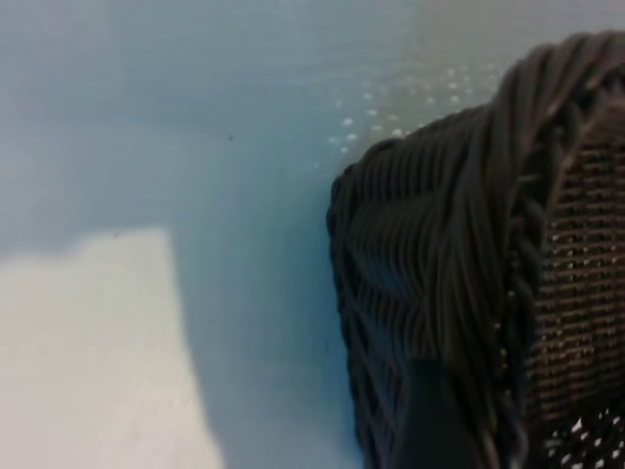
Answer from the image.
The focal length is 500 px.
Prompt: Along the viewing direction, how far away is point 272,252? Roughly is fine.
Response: 172 mm

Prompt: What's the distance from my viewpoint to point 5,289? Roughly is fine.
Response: 133 mm

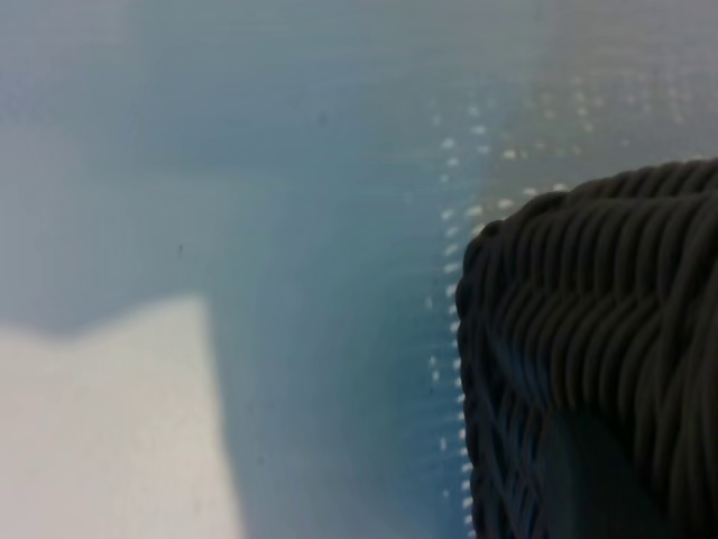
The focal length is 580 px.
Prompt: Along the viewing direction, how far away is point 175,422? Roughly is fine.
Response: 139 mm

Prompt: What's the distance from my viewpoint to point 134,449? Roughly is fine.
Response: 135 mm

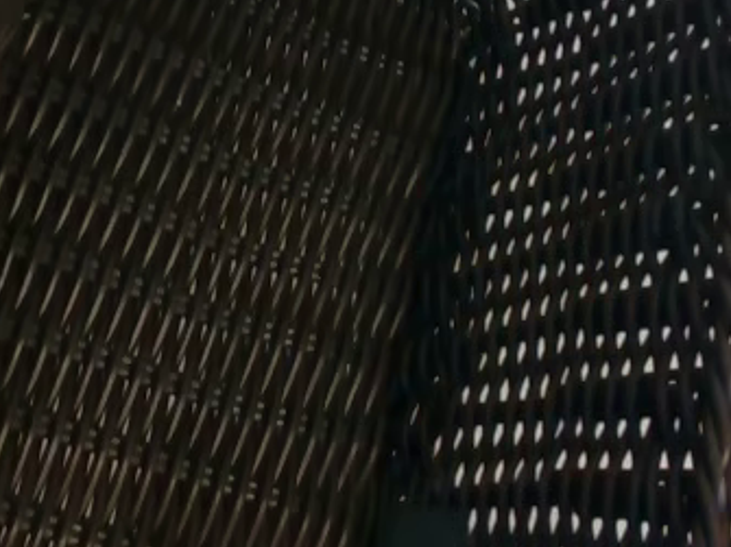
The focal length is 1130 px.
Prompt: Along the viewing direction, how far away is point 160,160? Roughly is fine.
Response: 282 mm

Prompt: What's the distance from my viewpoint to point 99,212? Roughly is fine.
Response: 272 mm

